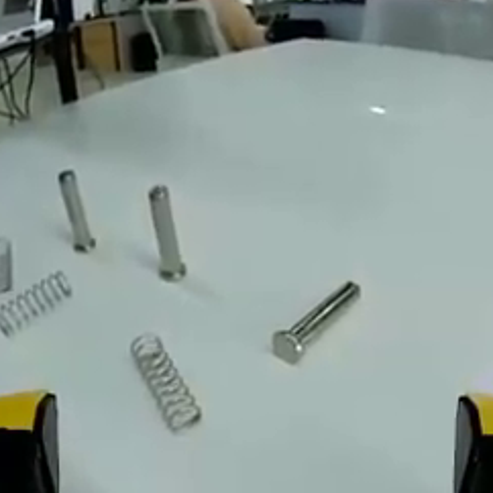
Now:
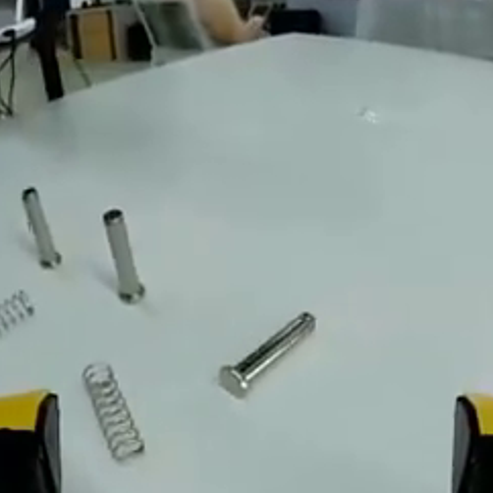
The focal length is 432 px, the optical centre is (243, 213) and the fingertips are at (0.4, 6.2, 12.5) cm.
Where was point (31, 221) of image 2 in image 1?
[67, 203]
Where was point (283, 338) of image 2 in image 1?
[331, 305]
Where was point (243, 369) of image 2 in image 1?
[297, 333]
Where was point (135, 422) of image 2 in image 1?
[190, 390]
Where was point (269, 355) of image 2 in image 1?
[321, 319]
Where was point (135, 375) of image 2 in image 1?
[182, 347]
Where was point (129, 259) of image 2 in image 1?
[172, 236]
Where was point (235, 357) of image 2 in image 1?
[286, 323]
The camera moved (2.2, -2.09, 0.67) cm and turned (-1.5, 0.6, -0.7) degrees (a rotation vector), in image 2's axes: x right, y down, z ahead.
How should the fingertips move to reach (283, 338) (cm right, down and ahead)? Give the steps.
Same point in image 1: (331, 305)
Lens distortion: small
With the camera's turn undone = (331, 305) rotated by (1.5, -0.6, 0.7) degrees = (325, 294)
Disparity in y = 294 - 338 = -44 px
Pixels from centre = 294 - 213 = 81 px
Depth = (focal length · move down - pixels from centre · move ahead) / disparity = (432 · (-2.09) - 81 · 0.67) / (-44) = (-902.88 - 54.27) / (-44) = -957.15 / (-44) = 21.8 cm
Right of the camera ≈ 2.1 cm
Down from the camera ≈ 6.5 cm
Offset = (right, down, depth) - fingertips = (2.1, 6.5, 21.8) - (0.4, 6.2, 12.5) = (1.7, 0.3, 9.3) cm
Would the fingertips close on that exact spot? no
